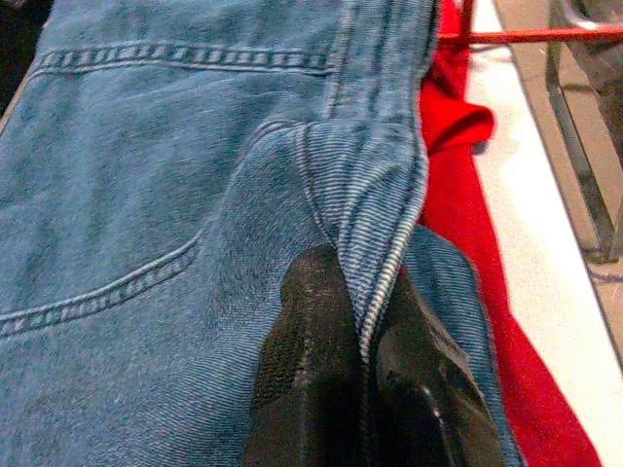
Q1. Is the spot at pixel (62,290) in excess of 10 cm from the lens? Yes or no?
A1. yes

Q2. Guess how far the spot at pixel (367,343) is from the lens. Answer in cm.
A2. 6.6

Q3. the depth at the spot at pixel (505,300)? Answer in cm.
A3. 13.7

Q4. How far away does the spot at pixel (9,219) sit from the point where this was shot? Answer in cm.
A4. 17.6

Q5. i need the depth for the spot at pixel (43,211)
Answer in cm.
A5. 17.3

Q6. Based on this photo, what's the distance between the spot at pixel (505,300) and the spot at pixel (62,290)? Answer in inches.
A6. 6.6

